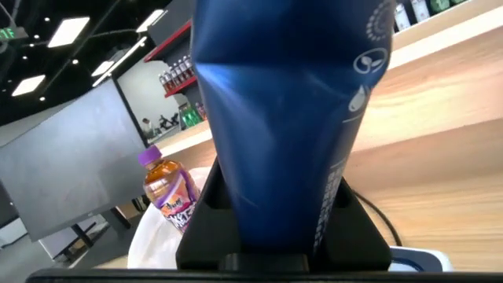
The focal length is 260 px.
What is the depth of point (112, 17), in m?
3.71
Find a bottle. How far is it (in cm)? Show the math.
Position in the image: (171, 191)
Edge pixels: (151, 202), (186, 170)
Span in pixels = sqrt((186 - 151)**2 + (202 - 170)**2) = 47 px
True span ~ 6.3 cm
Distance = focal length * true span / span in pixels = 260 * 6.3 / 47 = 34.9 cm
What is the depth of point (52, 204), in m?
0.68
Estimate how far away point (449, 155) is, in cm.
37.0
